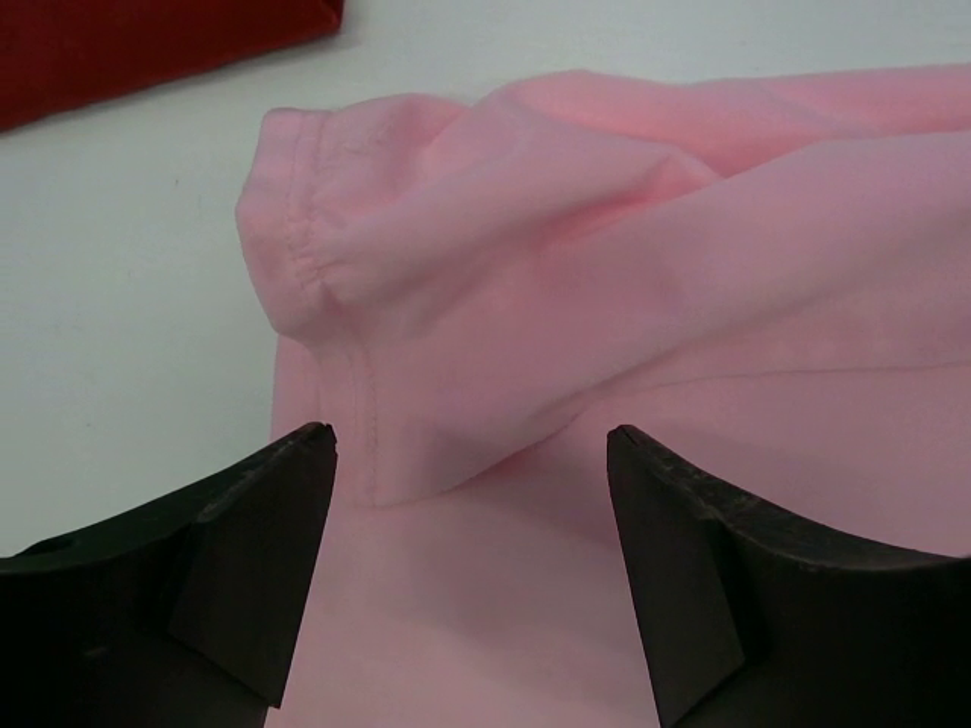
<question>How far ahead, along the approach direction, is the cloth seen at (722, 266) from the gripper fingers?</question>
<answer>4 cm</answer>
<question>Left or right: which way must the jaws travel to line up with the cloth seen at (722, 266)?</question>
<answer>Right</answer>
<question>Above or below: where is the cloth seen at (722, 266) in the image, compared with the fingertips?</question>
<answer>Above</answer>
